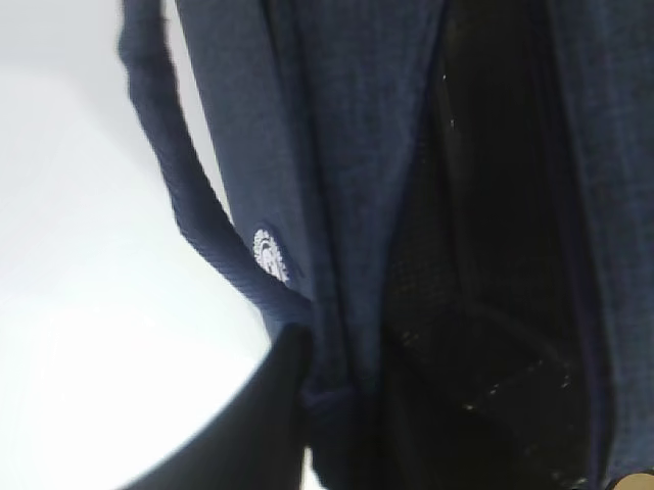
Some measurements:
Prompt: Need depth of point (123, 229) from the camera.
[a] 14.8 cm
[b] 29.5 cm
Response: [b] 29.5 cm

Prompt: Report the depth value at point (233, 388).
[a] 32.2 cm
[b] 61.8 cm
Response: [a] 32.2 cm

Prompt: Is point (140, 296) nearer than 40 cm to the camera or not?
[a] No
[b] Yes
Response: [b] Yes

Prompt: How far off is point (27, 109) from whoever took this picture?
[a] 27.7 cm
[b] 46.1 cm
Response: [a] 27.7 cm

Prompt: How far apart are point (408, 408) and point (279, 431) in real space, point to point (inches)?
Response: 0.8 in

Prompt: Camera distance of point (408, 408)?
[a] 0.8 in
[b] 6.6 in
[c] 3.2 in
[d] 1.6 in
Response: [c] 3.2 in

